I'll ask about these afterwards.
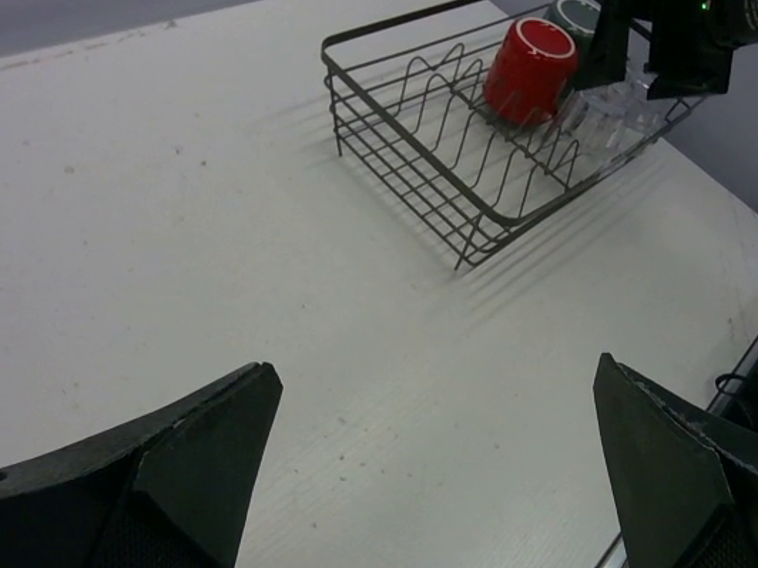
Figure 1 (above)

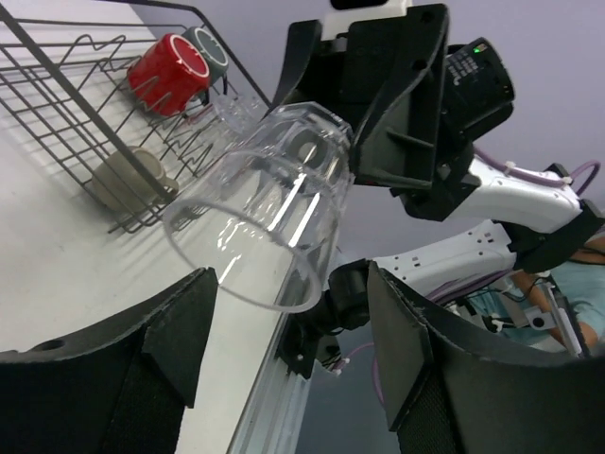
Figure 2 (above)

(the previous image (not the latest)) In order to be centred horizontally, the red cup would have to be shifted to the left.
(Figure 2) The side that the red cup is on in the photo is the left.
